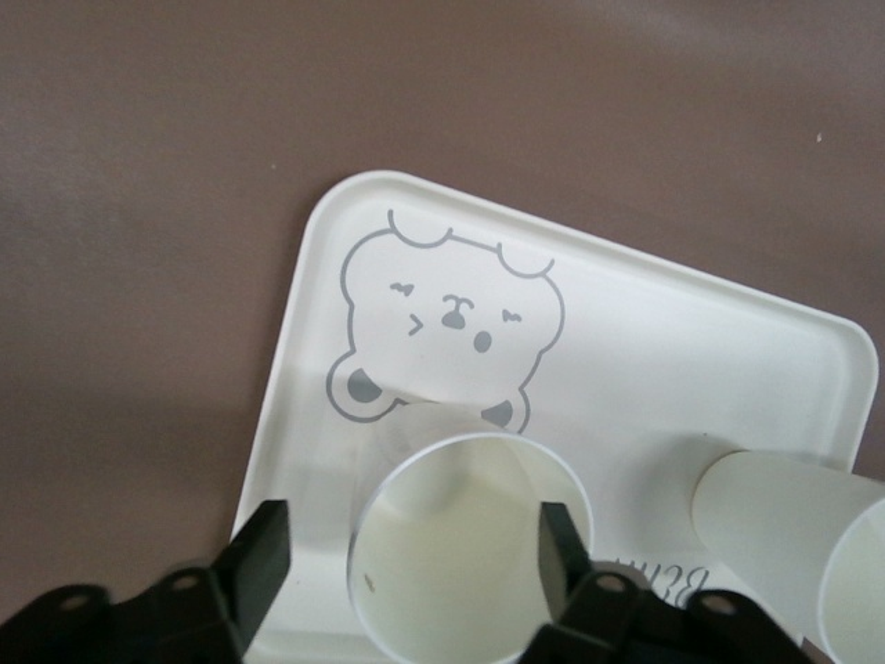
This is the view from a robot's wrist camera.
Operator: distance from fingertips to the cup located at (444,581)? Answer in centimetres.
Robot: The gap from the gripper tips to the cup located at (444,581) is around 3.4 cm.
Operator: How do I reposition the tool tip sideways and up or down so it's aimed at the tray located at (640,365)? Answer in centimetres.
Robot: Lining the jaws up with the tray located at (640,365) requires a translation of 10.5 cm right and 4.0 cm up.
Operator: What is the depth gap between the gripper fingertips and the tray located at (640,365), along the approach direction only? Answer in centimetres.
Robot: The forward offset of the tray located at (640,365) from the gripper's fingertips along the tool axis is 10.2 cm.
